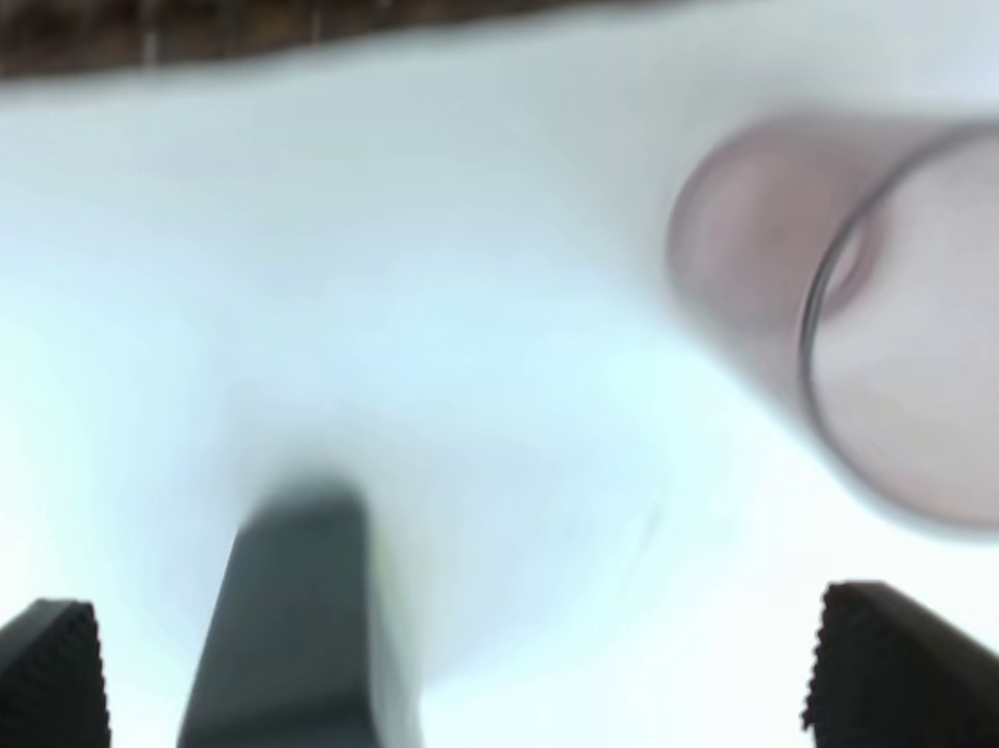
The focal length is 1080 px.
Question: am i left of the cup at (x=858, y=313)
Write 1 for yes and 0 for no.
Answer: 1

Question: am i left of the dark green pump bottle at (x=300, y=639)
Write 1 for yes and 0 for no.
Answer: 0

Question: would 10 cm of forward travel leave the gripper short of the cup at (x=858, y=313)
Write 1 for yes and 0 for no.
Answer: 1

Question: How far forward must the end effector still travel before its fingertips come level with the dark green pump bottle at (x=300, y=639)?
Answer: ~0.057 m.

